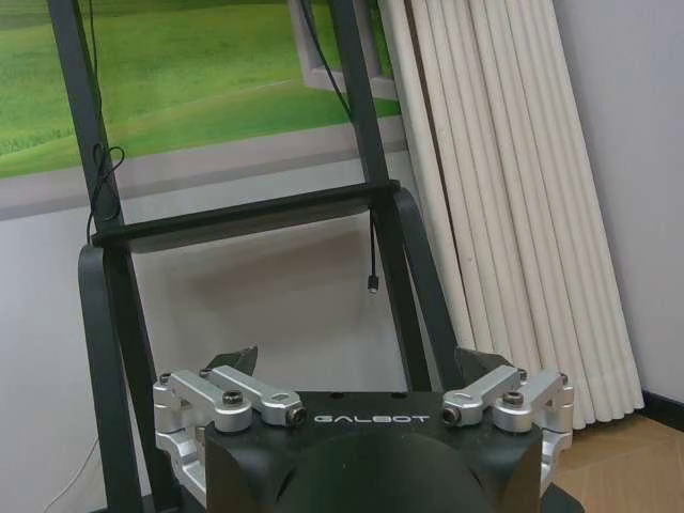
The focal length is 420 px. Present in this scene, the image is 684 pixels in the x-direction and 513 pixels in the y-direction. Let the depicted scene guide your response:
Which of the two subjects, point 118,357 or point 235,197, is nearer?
point 118,357

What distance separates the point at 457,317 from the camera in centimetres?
84.9

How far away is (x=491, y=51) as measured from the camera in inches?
34.21

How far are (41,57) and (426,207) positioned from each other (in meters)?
0.867

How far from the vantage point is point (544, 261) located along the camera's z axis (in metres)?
0.873

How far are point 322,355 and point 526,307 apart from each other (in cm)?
45.3

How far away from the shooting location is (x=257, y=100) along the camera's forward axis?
935 millimetres

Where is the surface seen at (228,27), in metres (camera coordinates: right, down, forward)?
(-0.244, -0.522, 0.927)

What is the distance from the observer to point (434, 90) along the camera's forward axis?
850 millimetres

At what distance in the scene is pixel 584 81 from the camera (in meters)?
0.893

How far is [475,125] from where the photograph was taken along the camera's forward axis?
860 millimetres

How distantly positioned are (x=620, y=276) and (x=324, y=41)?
851 millimetres

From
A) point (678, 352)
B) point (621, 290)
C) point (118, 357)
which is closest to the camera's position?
point (118, 357)

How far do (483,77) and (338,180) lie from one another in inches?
14.79

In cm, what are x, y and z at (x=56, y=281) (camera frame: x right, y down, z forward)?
(-58.6, 4.5, 86.4)

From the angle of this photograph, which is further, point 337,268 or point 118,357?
point 337,268

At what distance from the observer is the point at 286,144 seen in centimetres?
94.5

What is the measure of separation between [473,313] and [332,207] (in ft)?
1.207

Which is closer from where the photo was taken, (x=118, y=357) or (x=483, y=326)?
(x=118, y=357)

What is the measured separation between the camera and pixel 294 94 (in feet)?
3.112

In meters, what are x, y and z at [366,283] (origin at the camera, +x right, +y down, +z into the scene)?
(0.067, 0.055, 0.969)

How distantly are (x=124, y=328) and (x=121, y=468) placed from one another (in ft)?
0.809

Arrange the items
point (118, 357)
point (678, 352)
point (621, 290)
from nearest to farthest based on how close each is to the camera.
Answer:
1. point (118, 357)
2. point (678, 352)
3. point (621, 290)
